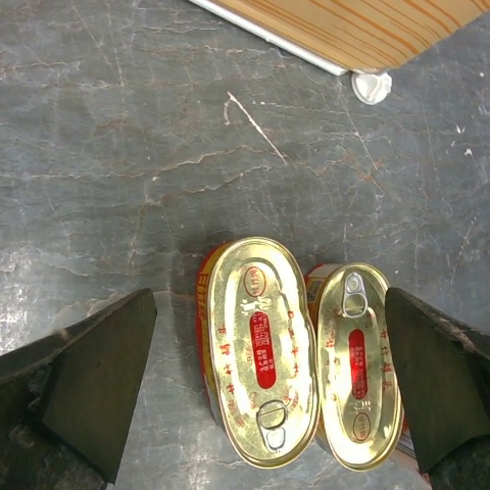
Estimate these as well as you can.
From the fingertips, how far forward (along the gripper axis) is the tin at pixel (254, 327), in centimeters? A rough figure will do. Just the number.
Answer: 4
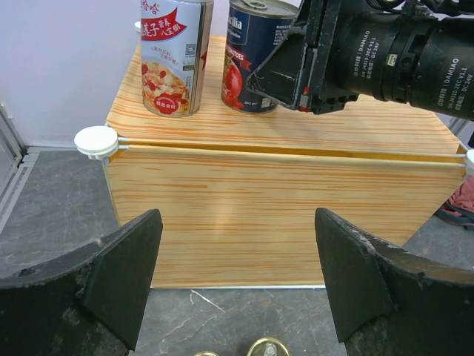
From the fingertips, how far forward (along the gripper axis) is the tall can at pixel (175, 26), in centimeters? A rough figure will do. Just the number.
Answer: 18
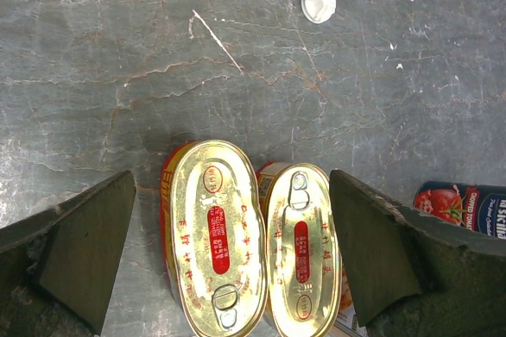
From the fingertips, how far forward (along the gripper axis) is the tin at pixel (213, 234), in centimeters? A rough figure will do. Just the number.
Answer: 2
